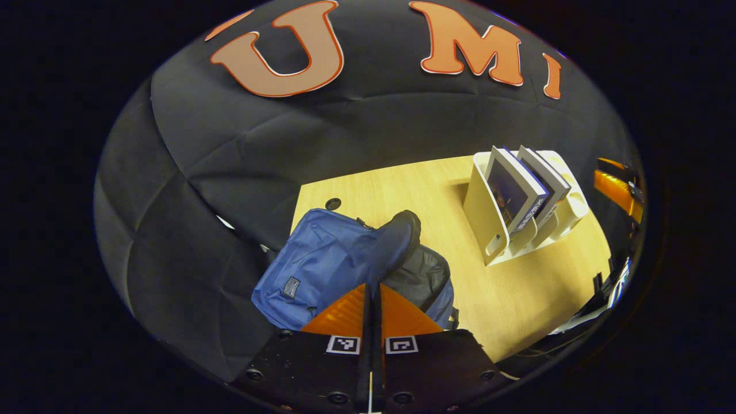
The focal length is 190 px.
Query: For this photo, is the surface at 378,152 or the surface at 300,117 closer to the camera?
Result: the surface at 300,117
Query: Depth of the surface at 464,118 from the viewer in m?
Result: approximately 0.457 m
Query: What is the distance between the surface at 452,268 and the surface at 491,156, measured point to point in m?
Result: approximately 0.316 m
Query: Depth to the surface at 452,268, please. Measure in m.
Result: approximately 0.400 m
